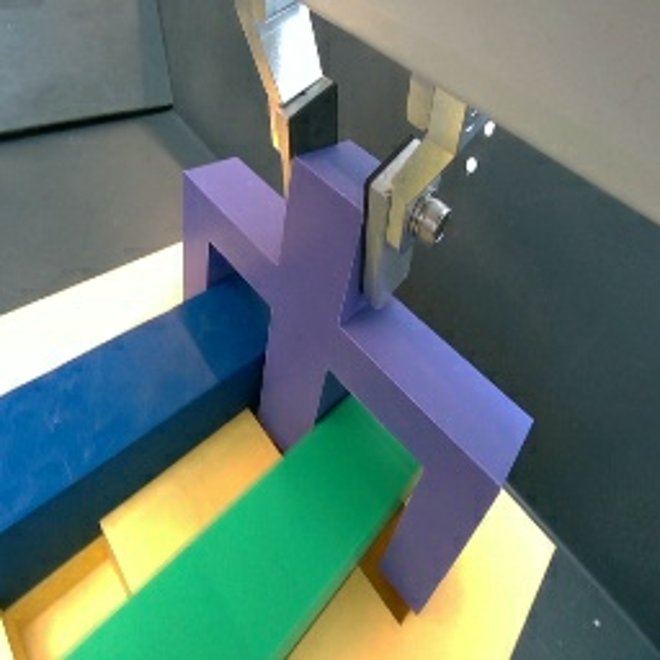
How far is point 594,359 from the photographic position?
23.0 centimetres

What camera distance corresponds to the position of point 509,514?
0.627 feet

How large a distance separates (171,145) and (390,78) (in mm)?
237

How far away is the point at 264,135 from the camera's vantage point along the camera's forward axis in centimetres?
36.4

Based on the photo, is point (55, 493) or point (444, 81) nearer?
point (444, 81)

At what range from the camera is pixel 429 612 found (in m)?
0.158

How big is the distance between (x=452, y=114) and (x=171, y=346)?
0.418 feet

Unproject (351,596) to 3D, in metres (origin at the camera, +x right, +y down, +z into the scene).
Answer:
(0.011, 0.078, 0.155)

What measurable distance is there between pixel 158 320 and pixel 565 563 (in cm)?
25.7

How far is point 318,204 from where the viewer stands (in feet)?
0.424

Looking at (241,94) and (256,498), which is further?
(241,94)

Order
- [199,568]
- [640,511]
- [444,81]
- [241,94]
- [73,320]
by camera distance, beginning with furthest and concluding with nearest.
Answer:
1. [241,94]
2. [640,511]
3. [73,320]
4. [199,568]
5. [444,81]

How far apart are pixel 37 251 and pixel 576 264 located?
1.180ft

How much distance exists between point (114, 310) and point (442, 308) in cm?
20.7

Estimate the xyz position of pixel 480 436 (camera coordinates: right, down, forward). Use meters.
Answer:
(0.049, 0.025, 0.124)

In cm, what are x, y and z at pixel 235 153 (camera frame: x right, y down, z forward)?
(-8.5, -12.9, 39.2)

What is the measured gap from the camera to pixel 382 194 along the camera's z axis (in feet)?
0.360

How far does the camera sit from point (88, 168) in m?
0.356

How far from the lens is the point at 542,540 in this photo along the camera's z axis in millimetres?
187

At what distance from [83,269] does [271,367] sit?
0.198 metres

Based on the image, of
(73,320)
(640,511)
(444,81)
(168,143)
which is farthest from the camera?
(168,143)

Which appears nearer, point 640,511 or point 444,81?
point 444,81

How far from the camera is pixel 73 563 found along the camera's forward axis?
0.495 feet
